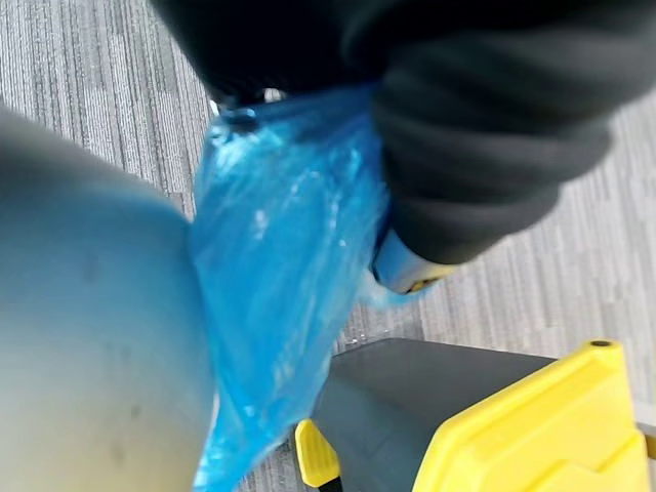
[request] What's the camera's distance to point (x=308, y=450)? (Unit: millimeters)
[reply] approx. 550mm
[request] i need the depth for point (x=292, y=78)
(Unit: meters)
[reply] approx. 0.076m
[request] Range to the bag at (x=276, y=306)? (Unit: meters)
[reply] approx. 0.087m
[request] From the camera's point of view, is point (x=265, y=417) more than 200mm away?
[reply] no
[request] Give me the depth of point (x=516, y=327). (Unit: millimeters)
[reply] approx. 893mm
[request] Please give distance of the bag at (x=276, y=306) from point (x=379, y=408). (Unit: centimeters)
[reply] approx. 30.1cm
